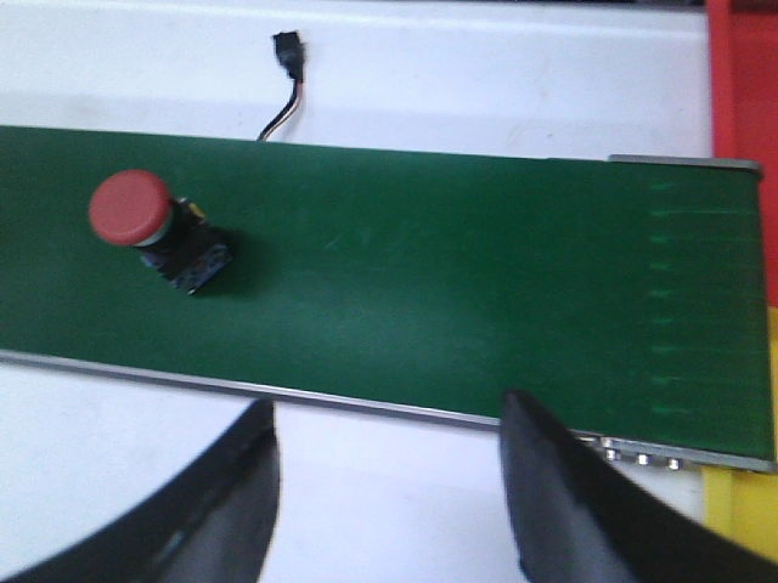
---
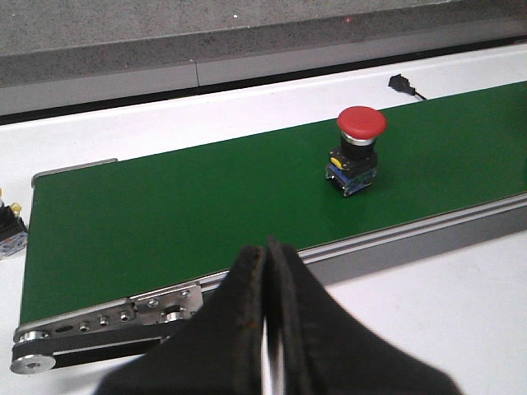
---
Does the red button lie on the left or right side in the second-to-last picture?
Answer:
Left.
